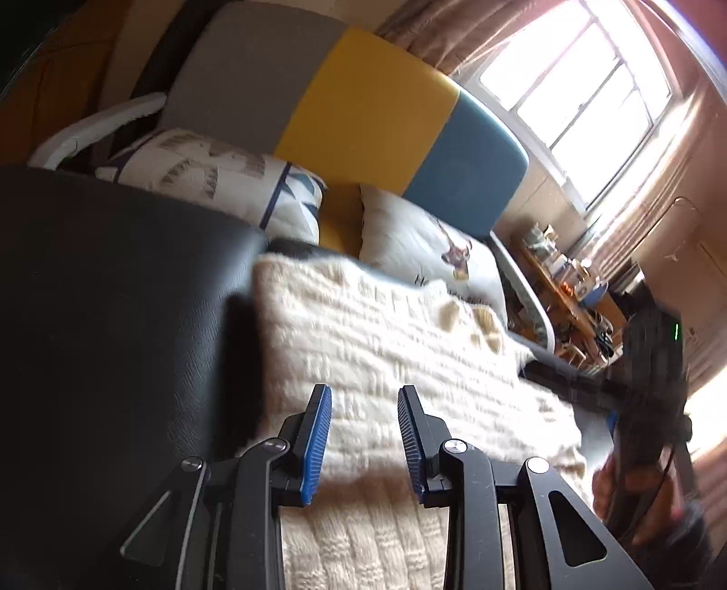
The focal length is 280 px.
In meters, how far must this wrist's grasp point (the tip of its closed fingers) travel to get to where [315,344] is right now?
0.047

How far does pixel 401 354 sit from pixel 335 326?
2.08 inches

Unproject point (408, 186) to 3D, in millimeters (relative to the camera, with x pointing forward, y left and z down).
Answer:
(730, -130, -374)

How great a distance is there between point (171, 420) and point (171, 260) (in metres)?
0.123

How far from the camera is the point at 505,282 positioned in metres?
0.830

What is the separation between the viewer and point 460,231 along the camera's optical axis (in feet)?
2.639

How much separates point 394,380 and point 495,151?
0.866 m

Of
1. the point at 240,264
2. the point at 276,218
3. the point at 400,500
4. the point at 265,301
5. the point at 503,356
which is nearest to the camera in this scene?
the point at 400,500

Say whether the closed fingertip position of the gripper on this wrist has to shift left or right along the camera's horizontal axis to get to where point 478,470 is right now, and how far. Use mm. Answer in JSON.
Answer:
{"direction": "right", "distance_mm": 35}

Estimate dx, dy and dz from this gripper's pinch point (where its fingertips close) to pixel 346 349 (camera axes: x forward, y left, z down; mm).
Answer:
(43, 10, -15)

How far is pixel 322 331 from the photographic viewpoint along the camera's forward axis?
6.79 inches

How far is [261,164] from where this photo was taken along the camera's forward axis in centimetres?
49.3

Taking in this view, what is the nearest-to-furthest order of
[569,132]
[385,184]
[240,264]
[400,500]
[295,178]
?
[400,500] < [240,264] < [295,178] < [385,184] < [569,132]

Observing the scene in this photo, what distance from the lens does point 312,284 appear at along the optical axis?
0.639 ft

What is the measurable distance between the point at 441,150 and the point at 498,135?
22.5 centimetres

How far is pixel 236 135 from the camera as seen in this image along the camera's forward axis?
0.546 metres

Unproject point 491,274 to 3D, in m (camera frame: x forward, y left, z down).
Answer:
(0.763, -0.384, -0.127)

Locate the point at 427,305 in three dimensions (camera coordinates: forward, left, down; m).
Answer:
(0.274, -0.065, -0.012)

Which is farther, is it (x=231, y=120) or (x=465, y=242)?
(x=465, y=242)

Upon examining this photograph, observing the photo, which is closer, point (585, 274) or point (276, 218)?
point (276, 218)

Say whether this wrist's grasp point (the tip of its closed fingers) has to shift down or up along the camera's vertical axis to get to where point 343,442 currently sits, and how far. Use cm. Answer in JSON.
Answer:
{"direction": "down", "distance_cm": 3.0}

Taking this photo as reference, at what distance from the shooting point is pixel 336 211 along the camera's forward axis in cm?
71.7

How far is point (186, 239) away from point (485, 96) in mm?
1195

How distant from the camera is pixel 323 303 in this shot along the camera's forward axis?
19.2cm

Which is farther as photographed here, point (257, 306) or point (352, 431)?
point (257, 306)

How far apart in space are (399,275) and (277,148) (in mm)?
452

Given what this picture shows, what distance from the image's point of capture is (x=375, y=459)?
133 millimetres
